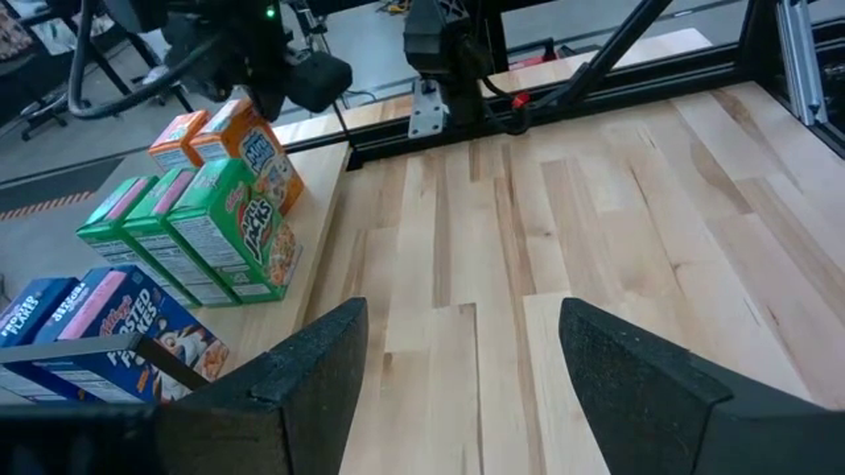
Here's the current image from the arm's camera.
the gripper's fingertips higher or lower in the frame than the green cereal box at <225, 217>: Lower
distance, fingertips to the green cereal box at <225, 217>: 0.301 meters
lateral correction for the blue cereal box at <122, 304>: Left
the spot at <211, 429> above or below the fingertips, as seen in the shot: Below
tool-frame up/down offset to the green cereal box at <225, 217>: Down: 0.046 meters
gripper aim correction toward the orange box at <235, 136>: Left: 0.212 meters, up: 0.006 meters
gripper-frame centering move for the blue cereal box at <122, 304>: Left: 0.220 meters, down: 0.085 meters
